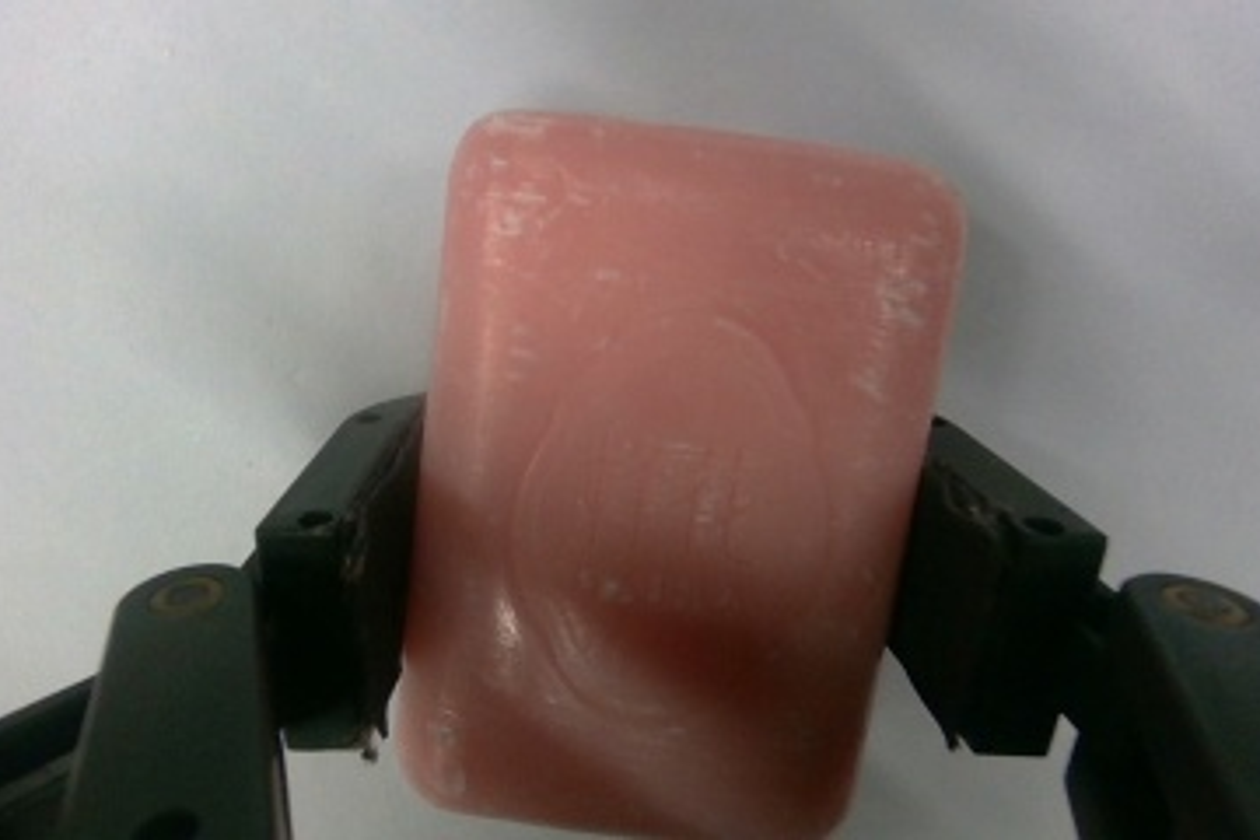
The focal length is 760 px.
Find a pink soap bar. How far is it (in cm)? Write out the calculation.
Position in the image: (701, 288)
Endpoints: (426, 454), (909, 511)
Size in the image = √((909 − 426)² + (511 − 454)²) = 486 px
Actual size ≈ 4.5 cm
Distance from the camera = focal length × actual size / size in the image = 760 × 4.5 / 486 = 7.0 cm
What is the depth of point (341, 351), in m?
0.104
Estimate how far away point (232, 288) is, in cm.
10.2
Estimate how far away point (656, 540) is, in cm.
6.8
